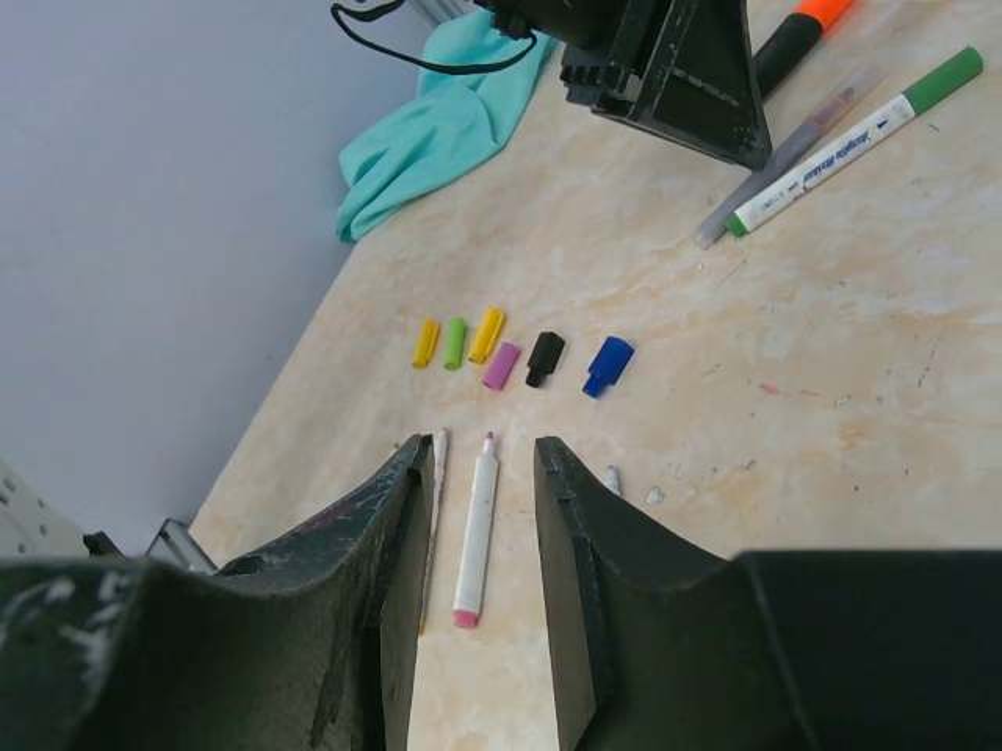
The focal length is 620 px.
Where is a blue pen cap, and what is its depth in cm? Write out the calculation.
Location: (614, 355)
Endpoints: (590, 395), (623, 339)
Span in the image = sqrt((623 - 590)^2 + (395 - 339)^2) = 65 px
Real span ≈ 3.4 cm
Distance = focal length * real span / span in the image = 620 * 3.4 / 65 = 32.4 cm
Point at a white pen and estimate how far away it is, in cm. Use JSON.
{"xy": [467, 603], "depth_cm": 30.2}
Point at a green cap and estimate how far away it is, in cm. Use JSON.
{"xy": [457, 327], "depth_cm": 44.6}
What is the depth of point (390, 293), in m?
0.578
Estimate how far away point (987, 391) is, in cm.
20.4
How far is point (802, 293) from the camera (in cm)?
27.3
